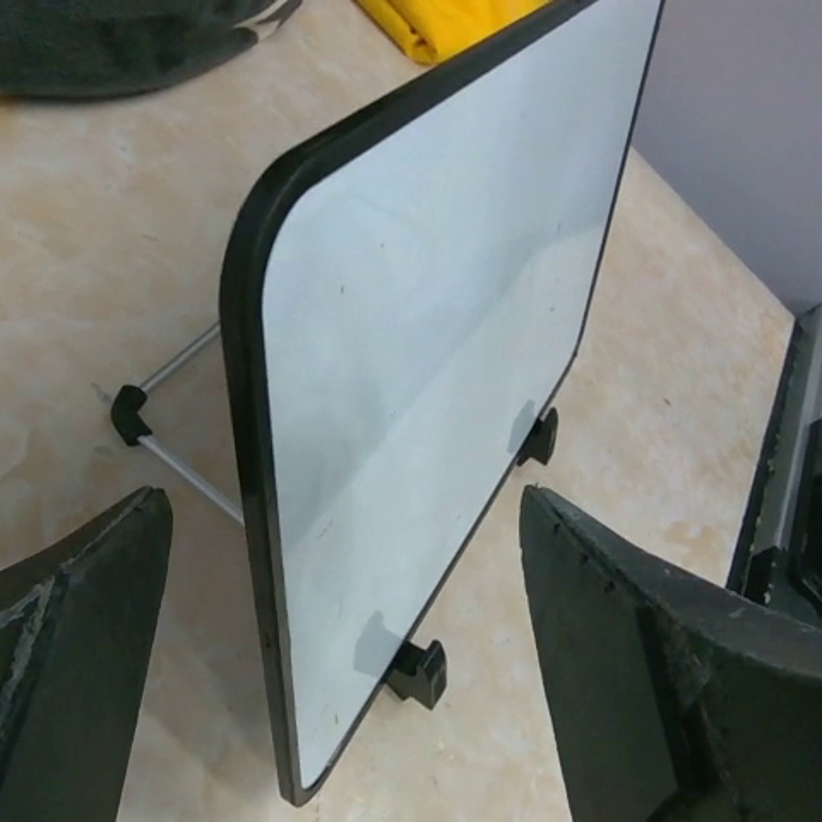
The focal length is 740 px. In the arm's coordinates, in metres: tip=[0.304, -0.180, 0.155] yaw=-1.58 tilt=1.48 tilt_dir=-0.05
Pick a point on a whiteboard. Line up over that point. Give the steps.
Whiteboard: at (413, 256)
Where the gripper would land: (312, 536)
Offset right in the picture ~ 0.006 m
Offset up in the picture ~ 0.051 m
Picture right, in the arm's axes = (cos(yaw), sin(yaw)) = (cos(-1.58), sin(-1.58)) = (-0.009, -1.000)
Picture up, in the arm's axes = (-sin(yaw), cos(yaw)) = (1.000, -0.009)
Move = offset right * picture right + offset up * picture up = 0.006 * (-0.009, -1.000) + 0.051 * (1.000, -0.009) = (0.051, -0.006) m
Target = tip + move = (0.304, -0.180) + (0.051, -0.006) = (0.355, -0.186) m
Distance to move = sqrt(0.051**2 + (-0.006)**2) = 0.051 m
Already lined up (within 0.02 m)? 0.051 >= 0.02, so no
